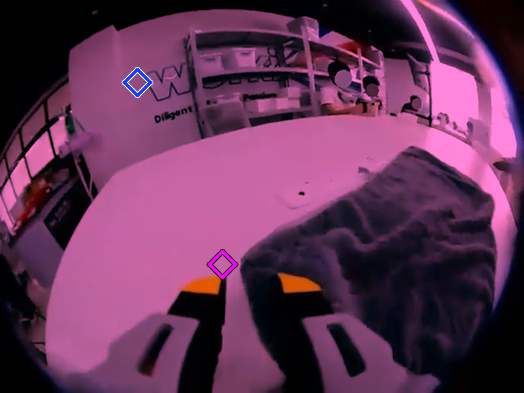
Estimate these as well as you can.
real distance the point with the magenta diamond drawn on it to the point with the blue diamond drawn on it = 97 in
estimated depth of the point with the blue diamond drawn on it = 55 in
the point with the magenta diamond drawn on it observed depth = 6 in
